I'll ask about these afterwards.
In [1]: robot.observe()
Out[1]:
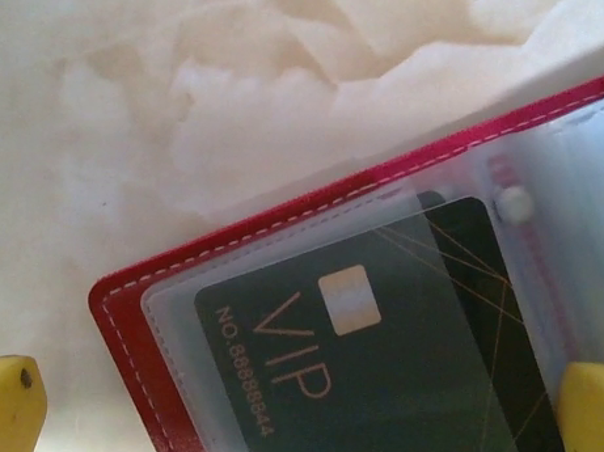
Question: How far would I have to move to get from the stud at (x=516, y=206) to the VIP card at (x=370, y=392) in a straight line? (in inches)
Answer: 1.6 inches

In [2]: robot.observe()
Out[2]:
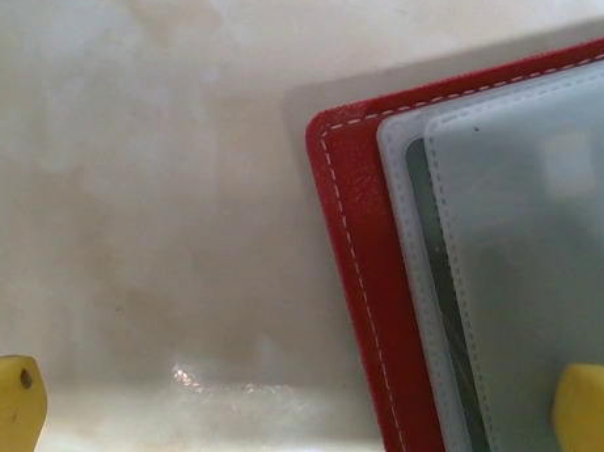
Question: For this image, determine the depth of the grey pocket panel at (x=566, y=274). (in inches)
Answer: 3.7 inches

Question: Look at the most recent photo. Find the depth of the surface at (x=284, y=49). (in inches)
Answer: 3.7 inches

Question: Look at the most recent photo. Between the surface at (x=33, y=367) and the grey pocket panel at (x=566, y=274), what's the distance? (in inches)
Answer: 3.8 inches

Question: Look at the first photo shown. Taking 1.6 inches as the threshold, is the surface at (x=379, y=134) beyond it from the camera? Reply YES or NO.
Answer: YES

